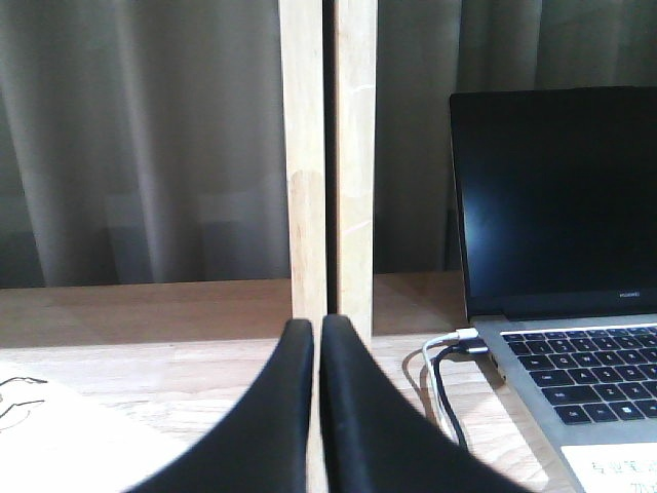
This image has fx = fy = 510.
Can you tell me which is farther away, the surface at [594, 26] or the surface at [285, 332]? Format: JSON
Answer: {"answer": "surface at [594, 26]"}
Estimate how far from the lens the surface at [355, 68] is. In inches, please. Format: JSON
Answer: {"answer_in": 9.0}
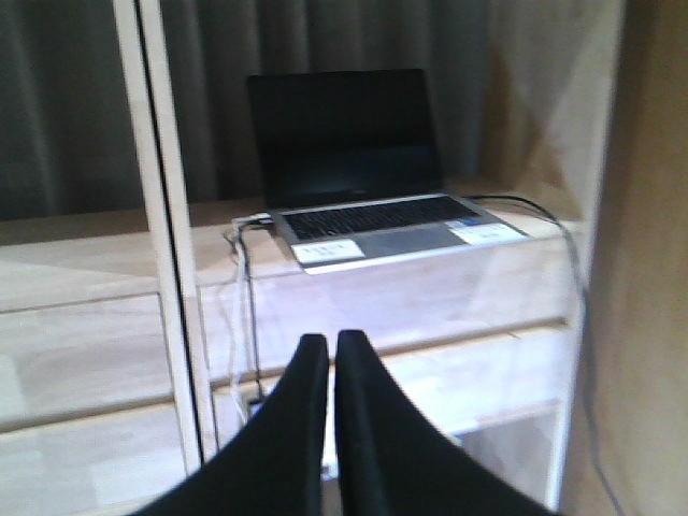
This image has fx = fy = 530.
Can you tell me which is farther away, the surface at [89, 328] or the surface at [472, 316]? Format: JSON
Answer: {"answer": "surface at [472, 316]"}
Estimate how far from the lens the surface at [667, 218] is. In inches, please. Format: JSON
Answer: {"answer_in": 31.8}
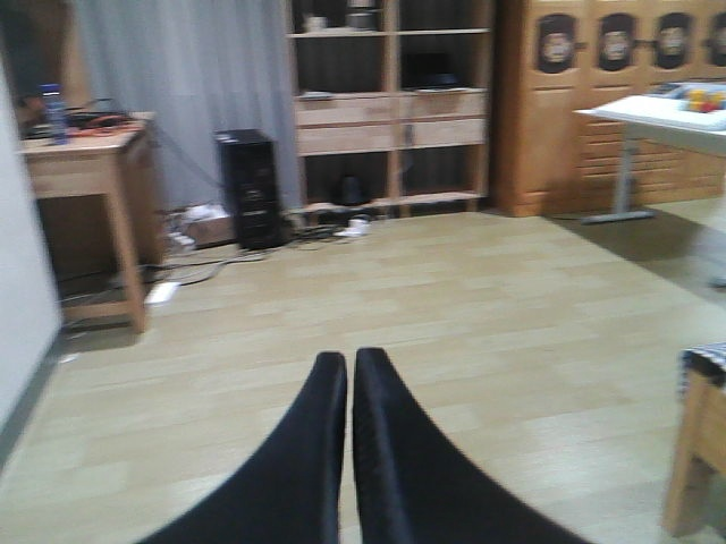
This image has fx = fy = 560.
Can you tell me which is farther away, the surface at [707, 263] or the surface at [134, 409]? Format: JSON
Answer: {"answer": "surface at [707, 263]"}
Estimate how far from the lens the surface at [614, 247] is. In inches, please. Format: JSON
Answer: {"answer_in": 115.9}
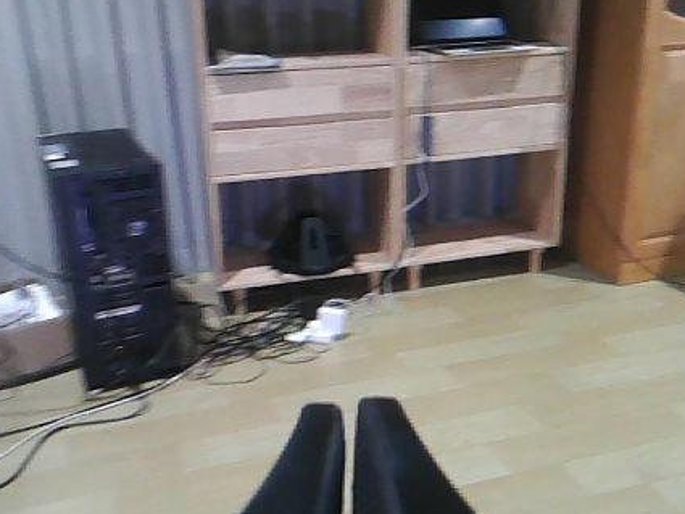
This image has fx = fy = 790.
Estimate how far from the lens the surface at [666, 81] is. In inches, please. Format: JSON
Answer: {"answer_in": 96.2}
